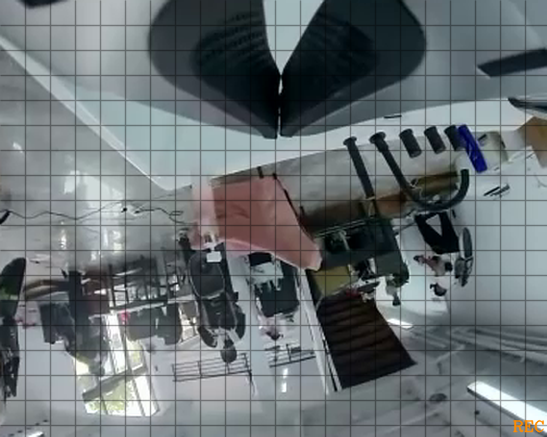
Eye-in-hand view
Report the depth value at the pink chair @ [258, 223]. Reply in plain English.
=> Approximately 1.23 metres.
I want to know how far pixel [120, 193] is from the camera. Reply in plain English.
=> Around 1.59 metres.
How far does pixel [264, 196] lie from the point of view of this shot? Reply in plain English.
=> Maybe 1.30 metres.
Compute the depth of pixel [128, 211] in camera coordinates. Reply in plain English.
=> 1.79 metres.
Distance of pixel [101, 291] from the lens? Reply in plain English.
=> 3.34 metres.
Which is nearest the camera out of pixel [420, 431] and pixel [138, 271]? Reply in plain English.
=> Pixel [420, 431].
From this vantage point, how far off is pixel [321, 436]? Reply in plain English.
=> 2.03 metres, roughly.
